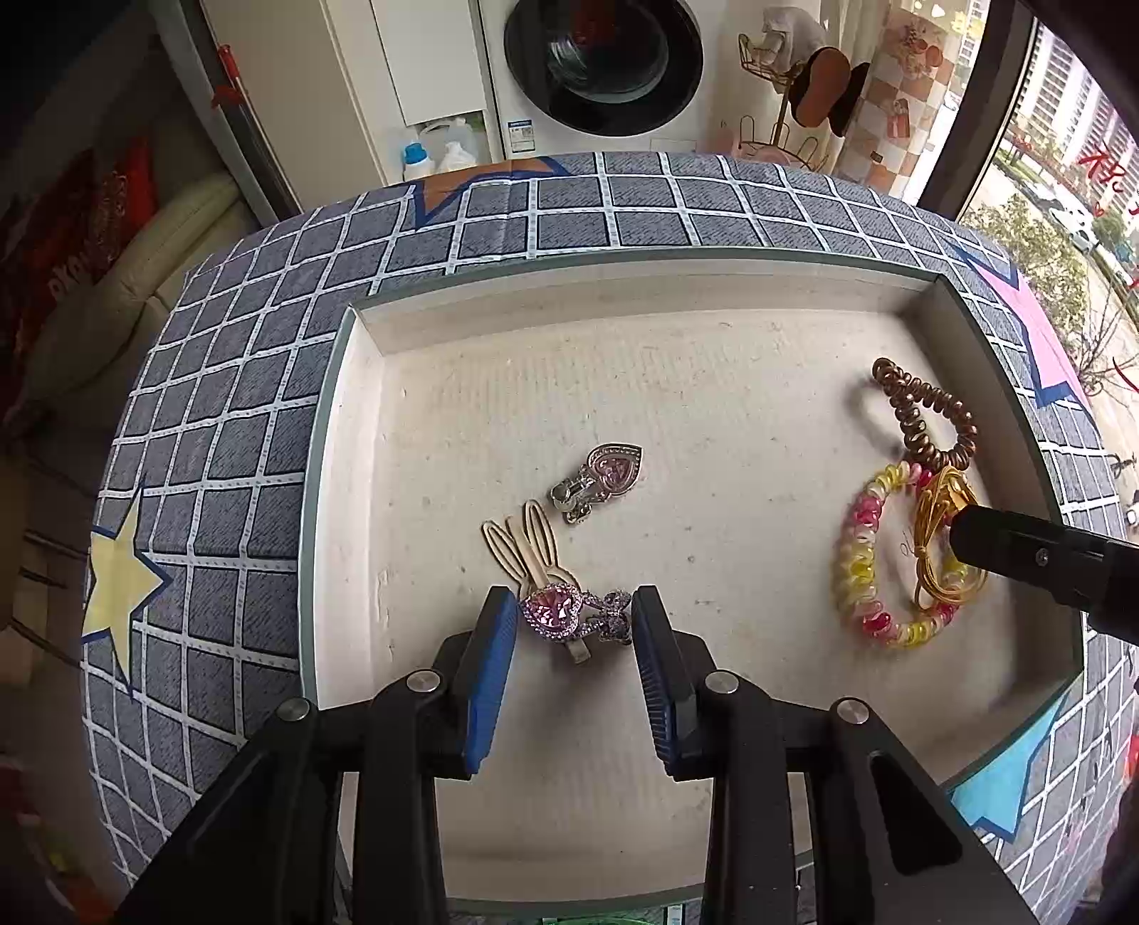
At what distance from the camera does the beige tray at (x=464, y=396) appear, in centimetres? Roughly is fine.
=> 17 cm
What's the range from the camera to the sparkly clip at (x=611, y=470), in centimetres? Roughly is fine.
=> 14 cm
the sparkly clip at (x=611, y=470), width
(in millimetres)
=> 14 mm
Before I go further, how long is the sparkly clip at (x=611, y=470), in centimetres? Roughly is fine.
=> 3 cm
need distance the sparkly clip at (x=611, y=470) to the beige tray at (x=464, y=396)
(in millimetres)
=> 67 mm
